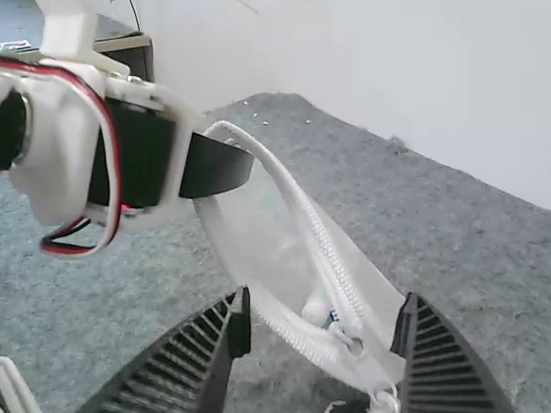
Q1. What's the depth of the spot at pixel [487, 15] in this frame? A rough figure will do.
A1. About 48 cm.

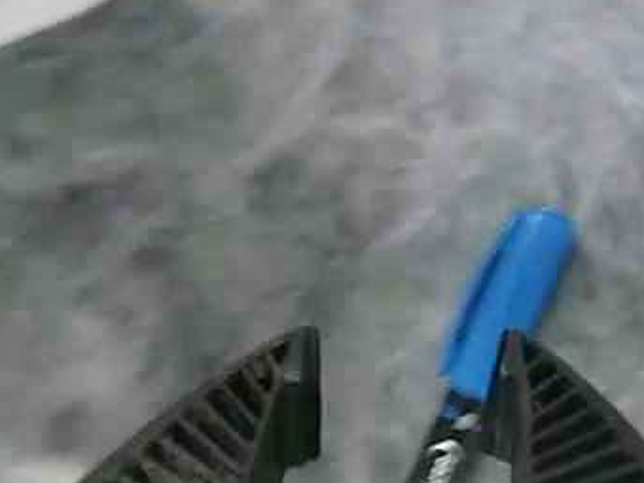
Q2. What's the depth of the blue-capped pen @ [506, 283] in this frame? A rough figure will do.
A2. About 17 cm.

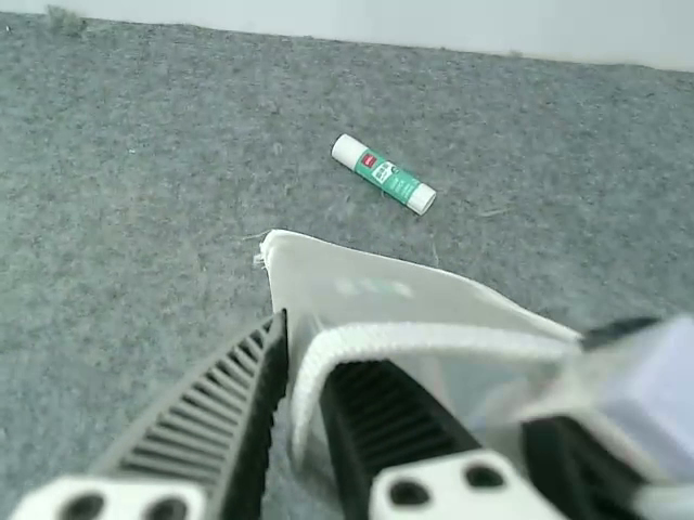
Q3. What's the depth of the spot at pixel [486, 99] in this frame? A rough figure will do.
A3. About 37 cm.

